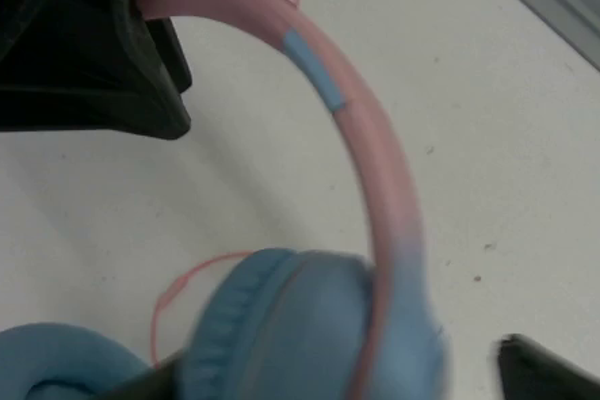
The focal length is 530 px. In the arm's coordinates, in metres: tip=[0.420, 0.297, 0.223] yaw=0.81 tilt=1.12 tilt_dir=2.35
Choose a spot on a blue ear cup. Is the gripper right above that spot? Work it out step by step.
Blue ear cup: at (236, 396)
Spot straight below the gripper: (337, 393)
Error right in the picture ~ -0.026 m
Error up in the picture ~ -0.014 m
Picture right, in the arm's axes = (cos(yaw), sin(yaw)) = (cos(0.81), sin(0.81)) = (0.689, 0.724)
Picture up, in the arm's axes = (-sin(yaw), cos(yaw)) = (-0.724, 0.689)
Move = error right * picture right + error up * picture up = -0.026 * (0.689, 0.724) + (-0.014) * (-0.724, 0.689) = (-0.008, -0.028) m
Target = tip + move = (0.420, 0.297) + (-0.008, -0.028) = (0.412, 0.269) m
Distance to move = sqrt((-0.008)**2 + (-0.028)**2) = 0.029 m
Lined up (within 0.02 m)? 0.029 >= 0.02, so no
